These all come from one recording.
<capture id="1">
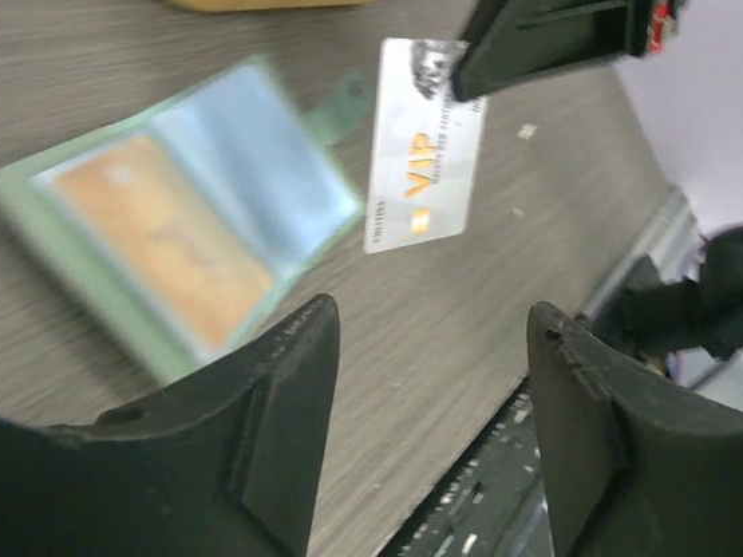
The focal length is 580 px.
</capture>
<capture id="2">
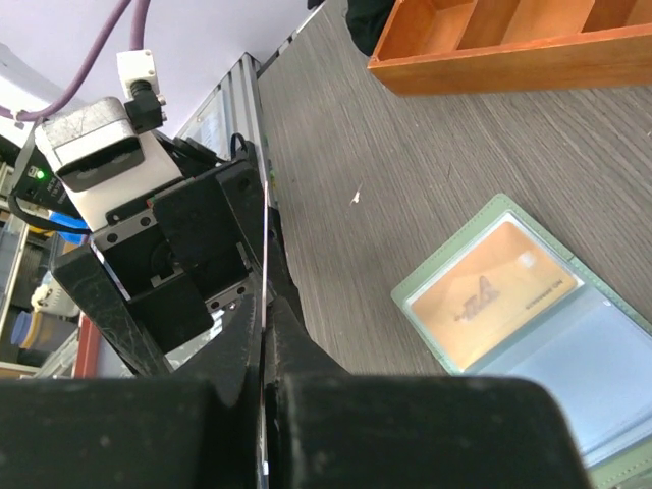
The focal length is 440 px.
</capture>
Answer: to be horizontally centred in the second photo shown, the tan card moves left.
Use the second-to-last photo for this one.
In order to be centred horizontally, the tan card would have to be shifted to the right.
